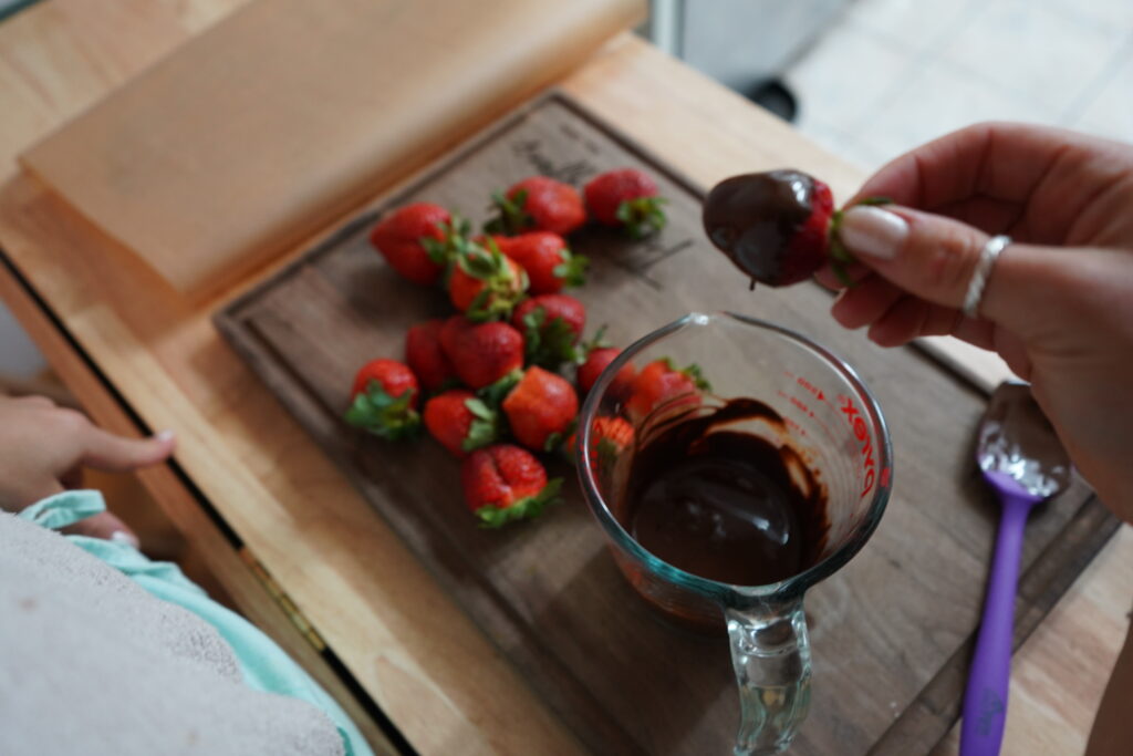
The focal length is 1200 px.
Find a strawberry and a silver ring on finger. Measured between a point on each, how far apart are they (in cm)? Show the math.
Strawberry: at (779, 227), depth ≈ 31.0 cm
Silver ring on finger: at (983, 273), depth ≈ 28.4 cm
Gap in the image plane ≈ 4.6 cm
Depth gap = 31.0 - 28.4 = 2.6 cm
Distance = √(gap in the image plane² + depth gap²) = √(4.6² + 2.6²) = 5.3 cm
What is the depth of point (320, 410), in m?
0.415
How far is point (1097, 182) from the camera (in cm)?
31.7
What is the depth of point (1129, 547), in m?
0.368
